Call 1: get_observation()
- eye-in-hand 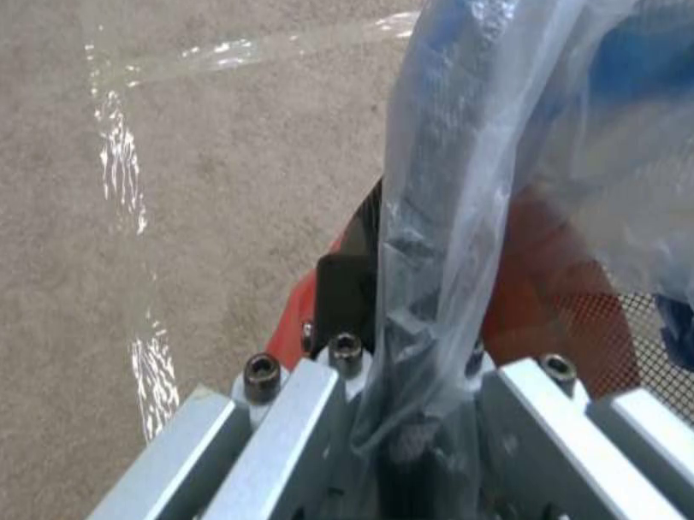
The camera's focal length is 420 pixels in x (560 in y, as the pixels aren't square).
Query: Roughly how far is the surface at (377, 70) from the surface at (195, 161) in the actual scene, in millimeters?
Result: 314 mm.
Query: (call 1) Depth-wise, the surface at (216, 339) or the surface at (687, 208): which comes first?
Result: The surface at (687, 208).
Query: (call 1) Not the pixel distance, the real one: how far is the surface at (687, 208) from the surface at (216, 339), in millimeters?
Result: 426 mm.
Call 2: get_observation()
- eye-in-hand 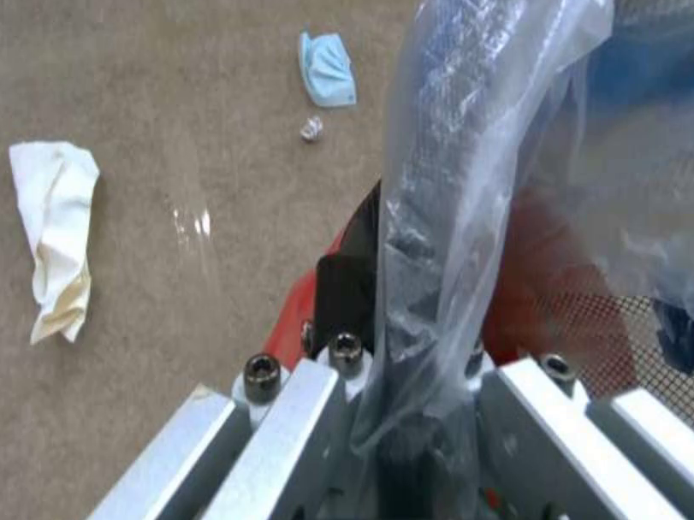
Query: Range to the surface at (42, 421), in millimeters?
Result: 407 mm.
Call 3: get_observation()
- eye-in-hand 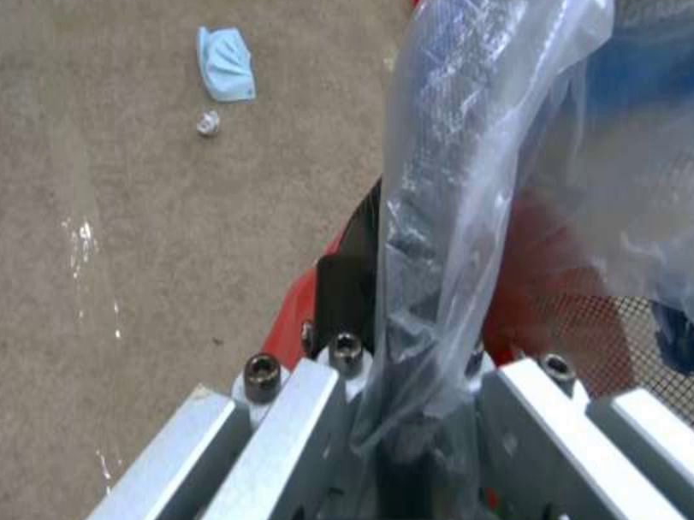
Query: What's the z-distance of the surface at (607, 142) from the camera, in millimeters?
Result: 147 mm.
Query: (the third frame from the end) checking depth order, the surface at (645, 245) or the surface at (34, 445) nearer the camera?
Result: The surface at (645, 245).
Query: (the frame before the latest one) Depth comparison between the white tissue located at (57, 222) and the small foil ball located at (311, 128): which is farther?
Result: The small foil ball.
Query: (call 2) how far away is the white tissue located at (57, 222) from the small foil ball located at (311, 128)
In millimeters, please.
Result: 326 mm.
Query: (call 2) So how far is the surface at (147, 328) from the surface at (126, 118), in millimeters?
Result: 257 mm.
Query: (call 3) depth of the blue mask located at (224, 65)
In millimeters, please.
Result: 638 mm.
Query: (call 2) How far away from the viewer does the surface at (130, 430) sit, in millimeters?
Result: 415 mm.
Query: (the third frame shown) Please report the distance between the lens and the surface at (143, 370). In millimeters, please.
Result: 455 mm.
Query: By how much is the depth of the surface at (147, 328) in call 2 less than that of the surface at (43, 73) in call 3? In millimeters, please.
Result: 130 mm.
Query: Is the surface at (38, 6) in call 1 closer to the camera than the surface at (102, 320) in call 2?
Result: Nope.
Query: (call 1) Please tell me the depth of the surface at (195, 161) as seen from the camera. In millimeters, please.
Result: 551 mm.
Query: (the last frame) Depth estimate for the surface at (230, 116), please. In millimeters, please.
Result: 634 mm.
